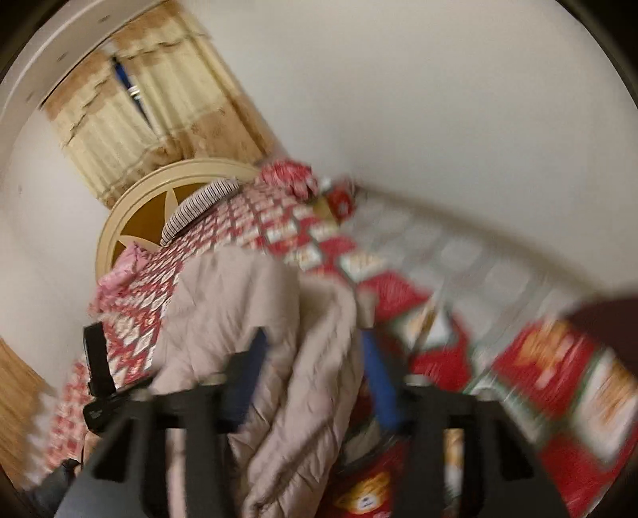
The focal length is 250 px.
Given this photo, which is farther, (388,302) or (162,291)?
(162,291)

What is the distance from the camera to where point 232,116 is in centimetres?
146.4

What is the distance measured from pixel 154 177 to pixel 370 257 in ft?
5.904

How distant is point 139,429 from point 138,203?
2015 millimetres

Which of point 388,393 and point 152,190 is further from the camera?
point 152,190

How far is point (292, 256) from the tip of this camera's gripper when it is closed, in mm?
379

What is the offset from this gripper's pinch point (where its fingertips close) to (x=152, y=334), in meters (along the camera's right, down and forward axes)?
(-0.403, 0.121, 0.377)

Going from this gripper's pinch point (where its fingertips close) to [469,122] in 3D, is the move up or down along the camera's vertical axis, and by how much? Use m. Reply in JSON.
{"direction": "up", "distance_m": 0.584}

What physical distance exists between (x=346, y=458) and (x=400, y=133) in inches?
50.85

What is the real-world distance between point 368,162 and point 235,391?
1702 millimetres

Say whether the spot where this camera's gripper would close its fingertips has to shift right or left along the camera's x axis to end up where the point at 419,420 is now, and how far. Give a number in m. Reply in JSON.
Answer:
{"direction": "right", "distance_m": 0.030}

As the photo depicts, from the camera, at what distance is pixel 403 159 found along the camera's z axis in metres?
1.163

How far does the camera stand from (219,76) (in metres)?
1.271

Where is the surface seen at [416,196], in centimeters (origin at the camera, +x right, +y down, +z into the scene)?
(60.9, -44.2, 127.5)

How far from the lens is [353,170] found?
178.4 centimetres

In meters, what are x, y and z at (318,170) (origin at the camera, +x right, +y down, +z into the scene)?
(0.059, -0.834, 1.879)

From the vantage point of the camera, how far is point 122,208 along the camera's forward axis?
1.443m

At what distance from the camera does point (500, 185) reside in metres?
0.687

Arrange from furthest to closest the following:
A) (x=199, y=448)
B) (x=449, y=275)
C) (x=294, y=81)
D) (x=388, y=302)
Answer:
(x=294, y=81), (x=449, y=275), (x=388, y=302), (x=199, y=448)

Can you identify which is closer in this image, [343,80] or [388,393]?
[388,393]

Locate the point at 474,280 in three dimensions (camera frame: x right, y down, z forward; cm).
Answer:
(69.3, 3.5, 87.0)

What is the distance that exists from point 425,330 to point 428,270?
91.5 cm

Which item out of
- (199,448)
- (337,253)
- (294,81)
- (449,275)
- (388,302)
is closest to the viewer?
(199,448)

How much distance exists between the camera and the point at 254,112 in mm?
1501

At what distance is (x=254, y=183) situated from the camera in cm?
161.6

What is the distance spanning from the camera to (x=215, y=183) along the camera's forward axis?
1393 millimetres

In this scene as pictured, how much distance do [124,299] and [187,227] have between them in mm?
607
